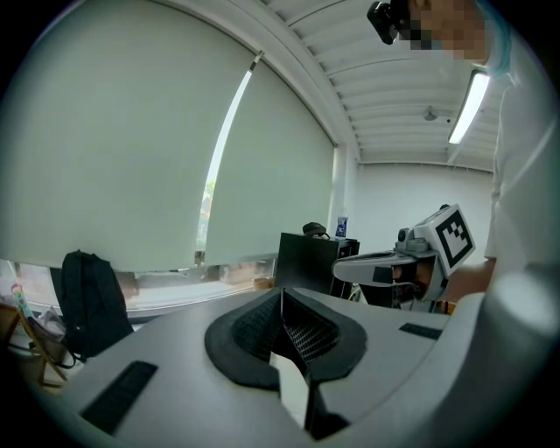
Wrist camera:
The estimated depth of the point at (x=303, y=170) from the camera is 55 inches.
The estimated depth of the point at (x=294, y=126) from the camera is 48 inches.
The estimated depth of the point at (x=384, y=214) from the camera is 100 inches.
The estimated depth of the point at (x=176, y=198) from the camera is 22 inches.
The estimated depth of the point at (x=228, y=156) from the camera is 30 inches.
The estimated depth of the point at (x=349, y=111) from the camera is 65 inches.
